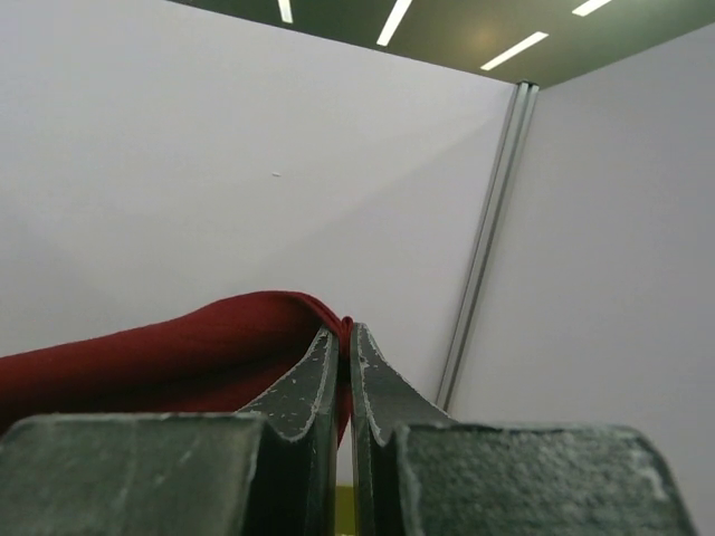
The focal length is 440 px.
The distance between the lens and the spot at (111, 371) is 15.1 centimeters.
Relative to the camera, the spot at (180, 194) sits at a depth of 73.5 centimeters.
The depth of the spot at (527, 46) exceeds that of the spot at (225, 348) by 198.1 centimeters.
